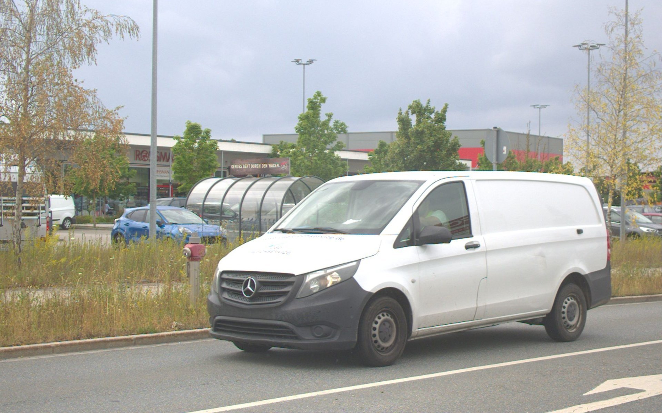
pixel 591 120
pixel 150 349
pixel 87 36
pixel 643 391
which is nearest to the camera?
pixel 643 391

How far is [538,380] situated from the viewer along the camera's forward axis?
1008cm

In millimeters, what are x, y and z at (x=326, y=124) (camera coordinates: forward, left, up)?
(52675, 117, 3436)

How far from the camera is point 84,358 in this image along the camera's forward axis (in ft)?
37.7

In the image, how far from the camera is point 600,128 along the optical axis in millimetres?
32398

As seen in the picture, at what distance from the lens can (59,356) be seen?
1154 cm

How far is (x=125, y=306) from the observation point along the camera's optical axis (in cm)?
1473

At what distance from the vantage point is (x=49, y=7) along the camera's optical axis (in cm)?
2195

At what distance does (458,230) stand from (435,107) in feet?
81.7

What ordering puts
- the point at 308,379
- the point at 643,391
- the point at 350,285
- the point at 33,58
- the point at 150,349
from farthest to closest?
1. the point at 33,58
2. the point at 150,349
3. the point at 350,285
4. the point at 308,379
5. the point at 643,391

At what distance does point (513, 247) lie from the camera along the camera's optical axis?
480 inches

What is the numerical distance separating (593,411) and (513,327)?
3.78 m

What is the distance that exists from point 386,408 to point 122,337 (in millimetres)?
4700

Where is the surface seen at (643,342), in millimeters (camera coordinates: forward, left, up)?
(13176, -3506, -1561)

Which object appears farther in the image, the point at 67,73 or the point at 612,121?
the point at 612,121

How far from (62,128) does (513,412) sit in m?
13.2

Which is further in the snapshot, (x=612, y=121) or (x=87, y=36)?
(x=612, y=121)

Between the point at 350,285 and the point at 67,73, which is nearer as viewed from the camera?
the point at 350,285

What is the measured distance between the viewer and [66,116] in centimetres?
2023

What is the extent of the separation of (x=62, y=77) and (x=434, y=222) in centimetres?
1048

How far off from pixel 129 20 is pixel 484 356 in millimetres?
11693

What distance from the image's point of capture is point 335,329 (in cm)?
1099

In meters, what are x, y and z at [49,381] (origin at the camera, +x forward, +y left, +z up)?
(9.92, 2.34, -1.49)
